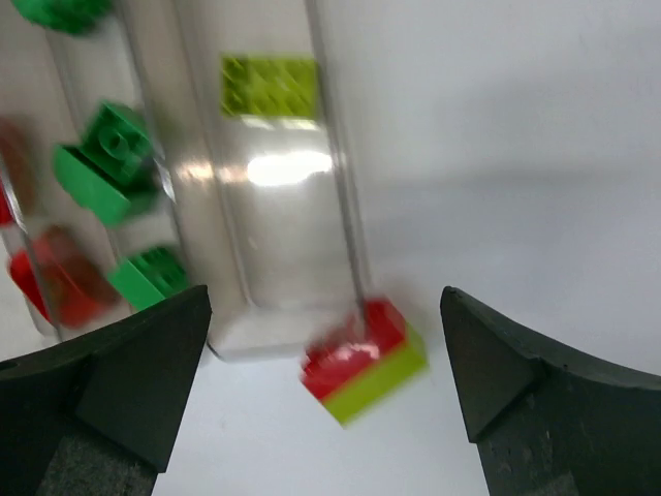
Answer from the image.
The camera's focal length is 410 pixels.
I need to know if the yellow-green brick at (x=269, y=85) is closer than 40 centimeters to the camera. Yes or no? Yes.
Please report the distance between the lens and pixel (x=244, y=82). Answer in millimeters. Around 200 millimeters.
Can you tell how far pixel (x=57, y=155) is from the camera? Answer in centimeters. Roughly 20.9 centimeters from the viewpoint.
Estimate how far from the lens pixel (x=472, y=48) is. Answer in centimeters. The camera is 20.9 centimeters from pixel (x=472, y=48).
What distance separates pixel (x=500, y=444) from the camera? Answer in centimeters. Around 9.4 centimeters.
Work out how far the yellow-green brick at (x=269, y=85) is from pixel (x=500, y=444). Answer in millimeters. roughly 180 millimeters
